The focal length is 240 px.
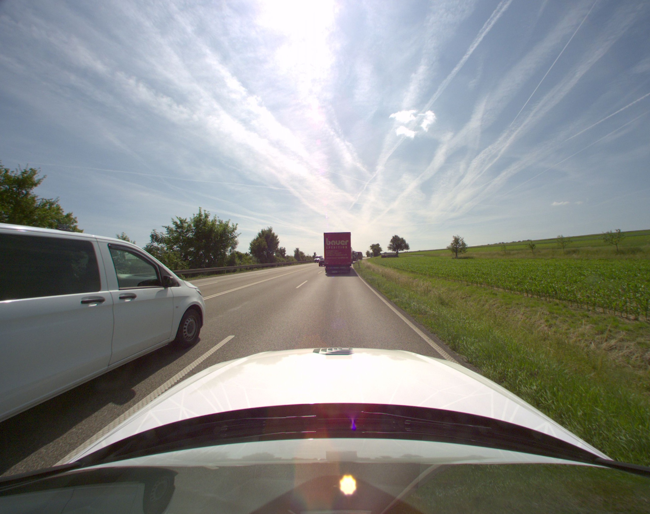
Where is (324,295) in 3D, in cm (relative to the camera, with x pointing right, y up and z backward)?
(-20, -161, -993)

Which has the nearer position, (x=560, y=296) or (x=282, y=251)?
(x=560, y=296)

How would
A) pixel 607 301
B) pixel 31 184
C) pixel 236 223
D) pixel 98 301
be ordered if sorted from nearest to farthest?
pixel 98 301 < pixel 607 301 < pixel 31 184 < pixel 236 223

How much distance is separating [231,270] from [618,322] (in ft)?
108

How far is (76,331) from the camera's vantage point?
241cm

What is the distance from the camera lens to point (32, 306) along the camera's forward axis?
6.82 ft

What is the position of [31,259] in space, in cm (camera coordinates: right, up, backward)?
(-265, -3, -216)

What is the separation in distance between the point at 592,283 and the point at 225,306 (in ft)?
58.9

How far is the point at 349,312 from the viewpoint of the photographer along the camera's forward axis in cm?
671

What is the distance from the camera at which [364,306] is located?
7.51 m

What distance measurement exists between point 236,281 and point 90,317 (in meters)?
15.7

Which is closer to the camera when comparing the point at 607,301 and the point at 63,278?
the point at 63,278

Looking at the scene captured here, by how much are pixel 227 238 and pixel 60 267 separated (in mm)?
30244

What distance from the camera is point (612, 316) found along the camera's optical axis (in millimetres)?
7868

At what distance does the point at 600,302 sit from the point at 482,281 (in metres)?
7.33

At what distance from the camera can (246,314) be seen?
6.69 m

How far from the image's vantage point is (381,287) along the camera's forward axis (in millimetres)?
11960

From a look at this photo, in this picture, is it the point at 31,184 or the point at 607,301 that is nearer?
the point at 607,301

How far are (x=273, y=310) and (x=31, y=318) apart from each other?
5175 millimetres

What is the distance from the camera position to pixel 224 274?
25.4 meters

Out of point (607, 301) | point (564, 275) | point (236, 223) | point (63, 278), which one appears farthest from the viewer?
point (236, 223)

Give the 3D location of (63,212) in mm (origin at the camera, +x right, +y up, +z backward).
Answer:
(-16204, 2603, -14801)

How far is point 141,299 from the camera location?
3.38 m
